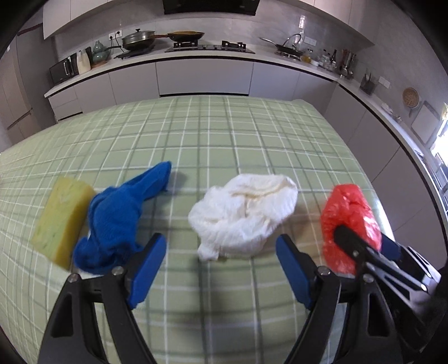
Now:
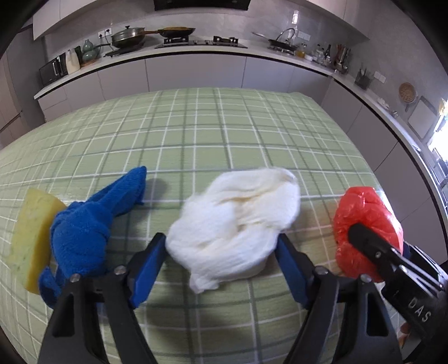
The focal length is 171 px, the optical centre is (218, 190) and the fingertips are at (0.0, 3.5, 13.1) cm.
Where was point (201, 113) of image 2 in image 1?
[213, 119]
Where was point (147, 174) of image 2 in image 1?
[171, 167]
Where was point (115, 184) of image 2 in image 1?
[145, 175]
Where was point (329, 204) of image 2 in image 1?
[319, 198]
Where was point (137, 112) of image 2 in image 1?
[156, 116]
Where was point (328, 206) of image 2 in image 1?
[318, 201]
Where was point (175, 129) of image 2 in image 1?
[191, 133]
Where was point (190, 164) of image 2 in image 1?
[205, 161]
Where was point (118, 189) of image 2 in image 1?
[147, 179]
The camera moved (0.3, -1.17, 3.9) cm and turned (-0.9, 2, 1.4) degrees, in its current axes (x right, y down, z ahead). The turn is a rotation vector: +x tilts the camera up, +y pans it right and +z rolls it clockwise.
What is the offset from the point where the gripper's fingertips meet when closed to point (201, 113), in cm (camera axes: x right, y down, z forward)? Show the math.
Same point in image 1: (213, 119)
Lens distortion: small
Corrected for the turn = (213, 119) rotated by (0.9, -2, -1.4) degrees = (205, 116)
Parallax in x = 205 − 201 = 4 px, too small to triangulate
Estimated depth ≈ 21.7 cm
Right of the camera ≈ -2.3 cm
Down from the camera ≈ -10.6 cm
From the fingertips = (right, down, depth) − fingertips = (-2.3, -10.6, 21.7) − (0.0, 3.5, 13.1) = (-2.3, -14.1, 8.6) cm
Between the fingers? no
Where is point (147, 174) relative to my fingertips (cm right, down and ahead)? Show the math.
Same point in image 1: (171, 167)
Lens distortion: too large to triangulate
Estimated depth ≈ 15.1 cm
Right of the camera ≈ -6.7 cm
Down from the camera ≈ -1.6 cm
From the fingertips = (right, down, depth) − fingertips = (-6.7, -1.6, 15.1) − (0.0, 3.5, 13.1) = (-6.7, -5.1, 2.0) cm
Between the fingers? no
